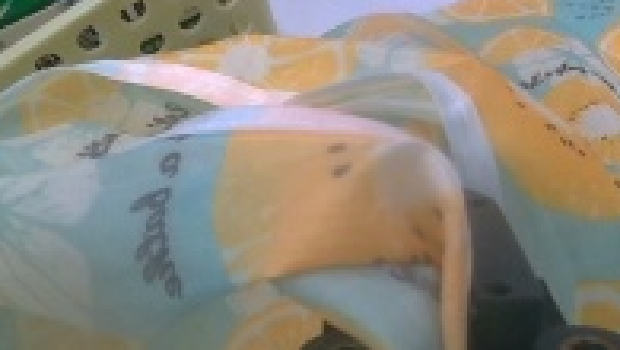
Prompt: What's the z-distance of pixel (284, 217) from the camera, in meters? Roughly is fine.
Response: around 0.11m

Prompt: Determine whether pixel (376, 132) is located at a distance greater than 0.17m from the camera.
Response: nope

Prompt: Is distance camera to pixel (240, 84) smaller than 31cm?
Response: yep

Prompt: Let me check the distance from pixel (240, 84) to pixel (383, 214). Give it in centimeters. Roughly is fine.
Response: around 7cm

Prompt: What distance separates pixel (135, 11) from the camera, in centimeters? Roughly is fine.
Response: around 21cm

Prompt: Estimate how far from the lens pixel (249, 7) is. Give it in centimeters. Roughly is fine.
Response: around 24cm

